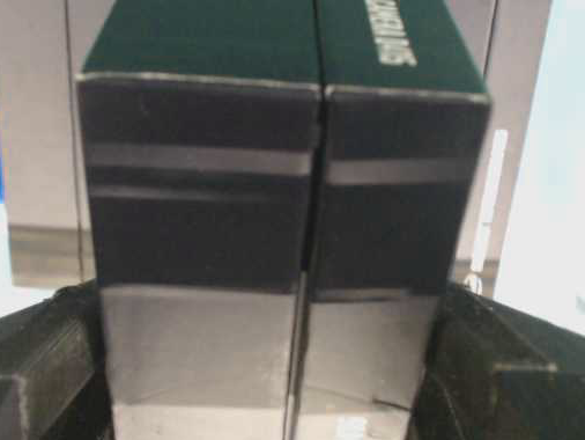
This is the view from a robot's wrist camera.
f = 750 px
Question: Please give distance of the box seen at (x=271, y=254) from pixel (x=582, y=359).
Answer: 4 cm

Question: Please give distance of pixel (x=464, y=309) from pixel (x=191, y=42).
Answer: 6 cm

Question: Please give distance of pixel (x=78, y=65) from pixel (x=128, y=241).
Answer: 20 cm

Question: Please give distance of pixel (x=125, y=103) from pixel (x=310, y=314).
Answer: 4 cm

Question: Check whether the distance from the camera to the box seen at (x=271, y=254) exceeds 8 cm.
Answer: yes

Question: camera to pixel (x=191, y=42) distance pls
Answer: 10 cm

